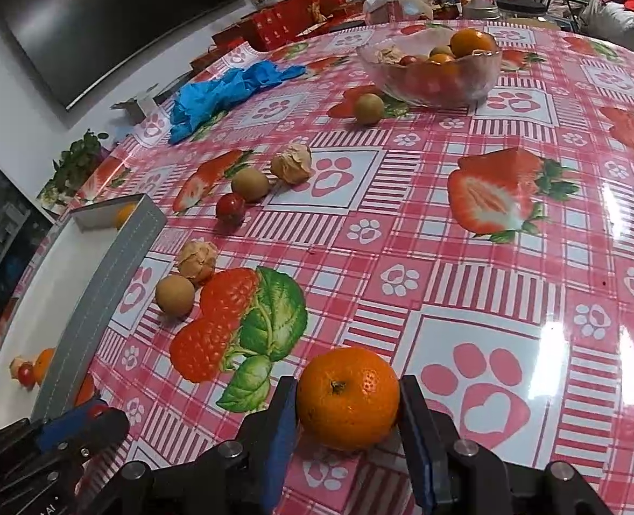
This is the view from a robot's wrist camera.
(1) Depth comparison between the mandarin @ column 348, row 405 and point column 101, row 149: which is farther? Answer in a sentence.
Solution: Depth comparison of the mandarin @ column 348, row 405 and point column 101, row 149: the farther is point column 101, row 149.
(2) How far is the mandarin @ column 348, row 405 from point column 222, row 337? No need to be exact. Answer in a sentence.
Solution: The straight-line distance between the mandarin @ column 348, row 405 and point column 222, row 337 is 0.11 m.
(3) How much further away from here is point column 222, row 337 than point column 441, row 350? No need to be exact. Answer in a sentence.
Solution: The additional distance from the camera to point column 222, row 337, beyond point column 441, row 350, is 0.05 m.
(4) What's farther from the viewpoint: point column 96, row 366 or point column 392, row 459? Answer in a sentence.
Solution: Comparing point column 96, row 366 with point column 392, row 459, the object at greater depth is point column 96, row 366.
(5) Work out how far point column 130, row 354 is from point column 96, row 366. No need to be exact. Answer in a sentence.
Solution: The straight-line distance between point column 130, row 354 and point column 96, row 366 is 0.05 m.
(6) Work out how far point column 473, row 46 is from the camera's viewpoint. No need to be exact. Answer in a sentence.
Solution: The depth of point column 473, row 46 is 0.22 m.
